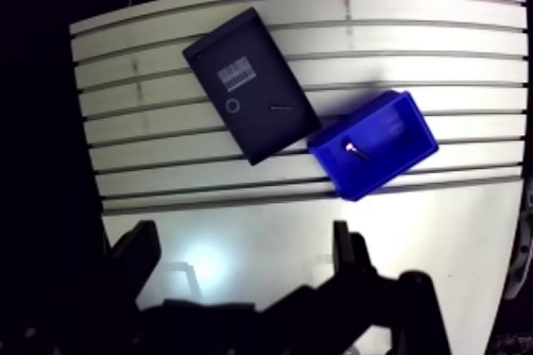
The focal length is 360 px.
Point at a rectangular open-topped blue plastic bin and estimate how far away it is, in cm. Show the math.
Location: (379, 142)
Endpoints: (328, 173), (421, 115)
Apparent size = sqrt((421 - 328)^2 + (173 - 115)^2) = 110 px
Physical size ≈ 16.8 cm
Distance = focal length * physical size / apparent size = 360 * 16.8 / 110 = 55.0 cm
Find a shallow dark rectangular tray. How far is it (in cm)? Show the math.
Location: (247, 79)
Endpoints: (216, 108), (287, 66)
Apparent size = sqrt((287 - 216)^2 + (108 - 66)^2) = 82 px
Physical size ≈ 12.7 cm
Distance = focal length * physical size / apparent size = 360 * 12.7 / 82 = 55.8 cm
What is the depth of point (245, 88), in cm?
53.4
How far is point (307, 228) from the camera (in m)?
0.616
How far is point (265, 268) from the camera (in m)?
0.640
